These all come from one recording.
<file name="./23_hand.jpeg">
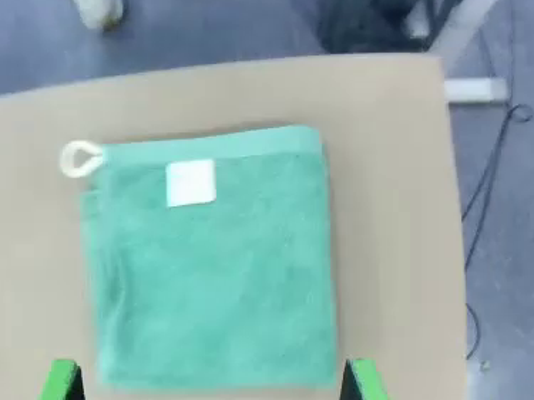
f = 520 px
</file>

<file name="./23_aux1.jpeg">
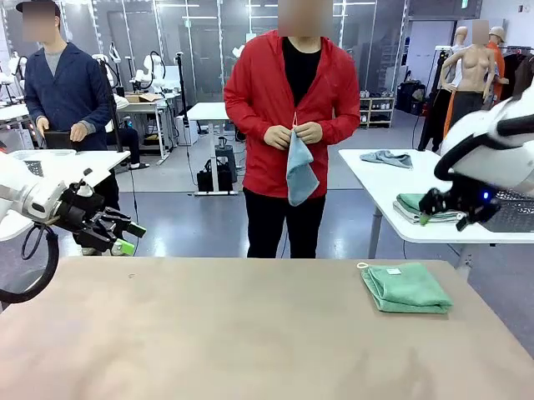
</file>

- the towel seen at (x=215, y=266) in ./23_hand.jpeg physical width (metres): 0.178
